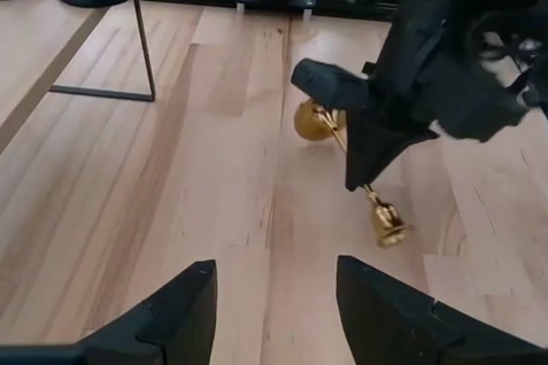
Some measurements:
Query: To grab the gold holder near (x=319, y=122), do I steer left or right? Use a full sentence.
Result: From the hand's current position, the gold holder near (x=319, y=122) is to the right.
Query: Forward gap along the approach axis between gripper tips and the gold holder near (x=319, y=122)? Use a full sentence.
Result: Moving straight along its axis, the tool tip reaches the level of the gold holder near (x=319, y=122) after 29.1 cm.
